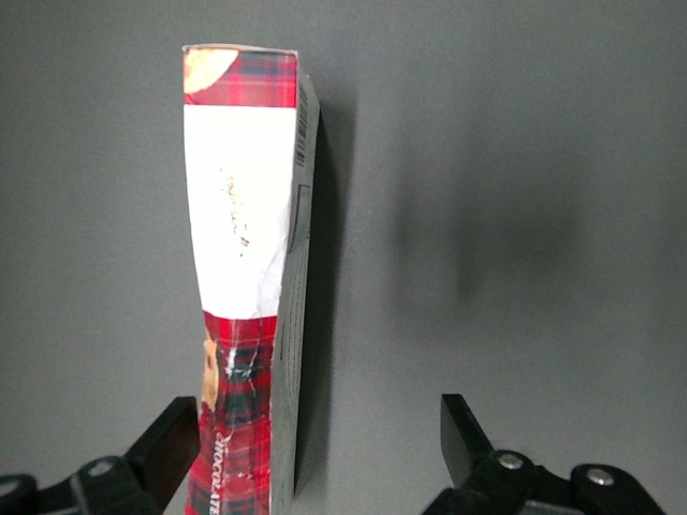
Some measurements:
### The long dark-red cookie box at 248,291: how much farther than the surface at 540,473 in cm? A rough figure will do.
Roughly 5 centimeters farther from the camera.

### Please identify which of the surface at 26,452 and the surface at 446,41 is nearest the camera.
the surface at 446,41

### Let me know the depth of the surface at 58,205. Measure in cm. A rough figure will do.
It's 24 centimeters away.

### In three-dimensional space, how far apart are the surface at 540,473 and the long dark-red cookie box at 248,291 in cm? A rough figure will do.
Straight line: 11 centimeters.

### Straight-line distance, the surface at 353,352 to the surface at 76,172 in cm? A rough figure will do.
It comes to 19 centimeters.

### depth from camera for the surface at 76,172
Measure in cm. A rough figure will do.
Depth: 23 centimeters.

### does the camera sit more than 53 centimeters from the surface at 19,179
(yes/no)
no

